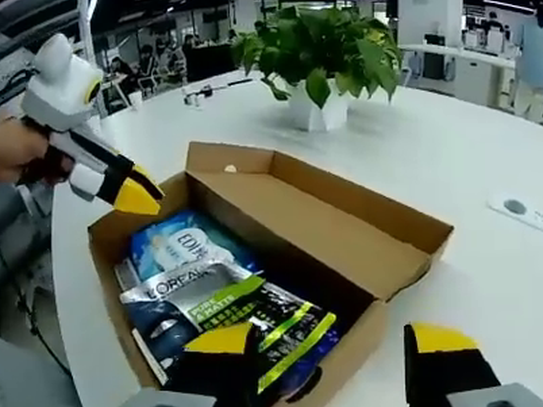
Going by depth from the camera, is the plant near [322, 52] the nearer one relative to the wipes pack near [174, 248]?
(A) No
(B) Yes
(A)

